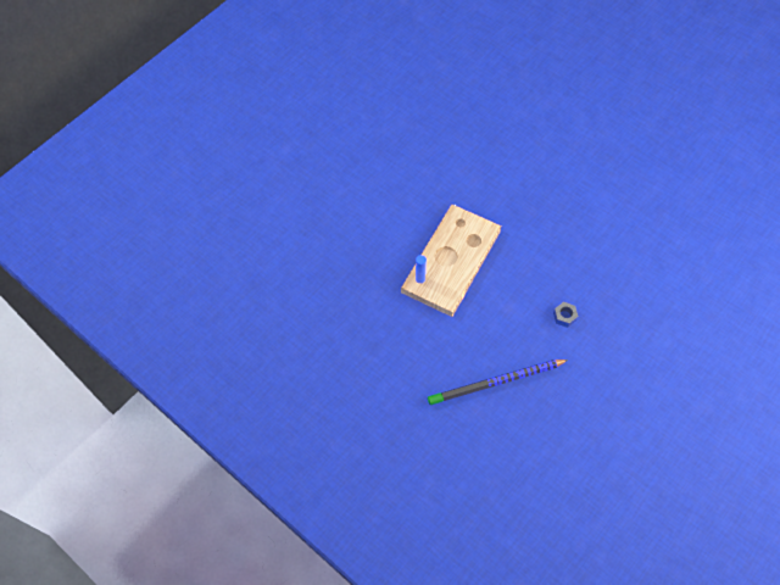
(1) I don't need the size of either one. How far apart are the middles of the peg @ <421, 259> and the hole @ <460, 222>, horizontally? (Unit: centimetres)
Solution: About 7.4 cm.
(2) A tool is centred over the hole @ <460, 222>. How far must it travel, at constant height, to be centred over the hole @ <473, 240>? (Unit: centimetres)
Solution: About 2.4 cm.
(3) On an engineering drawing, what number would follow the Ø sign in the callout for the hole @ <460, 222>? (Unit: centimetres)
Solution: About 1.0 cm.
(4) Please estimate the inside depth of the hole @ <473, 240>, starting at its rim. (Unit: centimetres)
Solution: About 0.7 cm.
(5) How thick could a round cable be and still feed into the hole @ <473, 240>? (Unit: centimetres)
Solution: About 1.5 cm.
